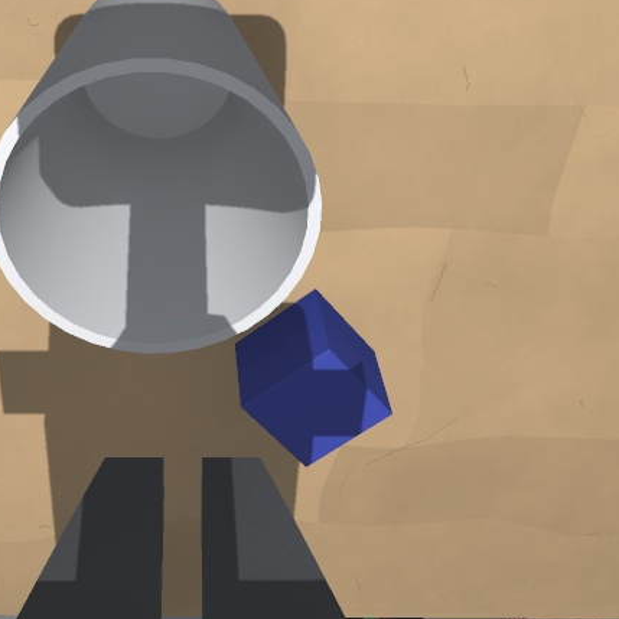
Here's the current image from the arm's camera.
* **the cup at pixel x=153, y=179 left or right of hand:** Left.
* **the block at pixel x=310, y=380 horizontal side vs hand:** Right.
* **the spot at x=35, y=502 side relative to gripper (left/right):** Left.
